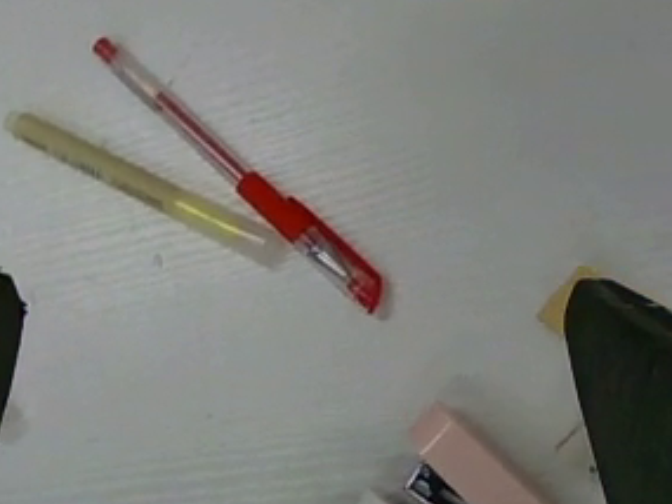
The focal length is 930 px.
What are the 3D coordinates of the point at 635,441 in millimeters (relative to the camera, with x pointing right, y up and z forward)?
(38, -24, 123)

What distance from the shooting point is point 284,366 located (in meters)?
0.321

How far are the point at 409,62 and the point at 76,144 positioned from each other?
0.125 meters

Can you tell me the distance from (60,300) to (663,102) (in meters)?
0.222

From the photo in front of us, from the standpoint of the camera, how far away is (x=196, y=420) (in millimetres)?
325

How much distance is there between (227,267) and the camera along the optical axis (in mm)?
329

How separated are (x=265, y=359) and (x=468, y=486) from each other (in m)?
0.081

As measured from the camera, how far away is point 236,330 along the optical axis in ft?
1.067

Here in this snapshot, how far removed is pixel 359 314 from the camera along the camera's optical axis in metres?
0.317

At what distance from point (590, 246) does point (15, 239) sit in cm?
20.8

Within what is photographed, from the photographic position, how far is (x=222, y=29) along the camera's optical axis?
0.341 m

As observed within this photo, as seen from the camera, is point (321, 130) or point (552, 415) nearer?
point (552, 415)

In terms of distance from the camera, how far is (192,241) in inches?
13.12

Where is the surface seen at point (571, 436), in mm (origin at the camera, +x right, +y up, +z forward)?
(73, -57, 298)

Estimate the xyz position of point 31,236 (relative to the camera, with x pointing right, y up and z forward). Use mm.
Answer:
(-115, 6, 347)

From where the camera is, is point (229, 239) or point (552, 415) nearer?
point (552, 415)

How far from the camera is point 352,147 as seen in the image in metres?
0.325

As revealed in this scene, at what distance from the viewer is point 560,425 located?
0.984ft

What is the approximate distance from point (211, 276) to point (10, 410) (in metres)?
0.090
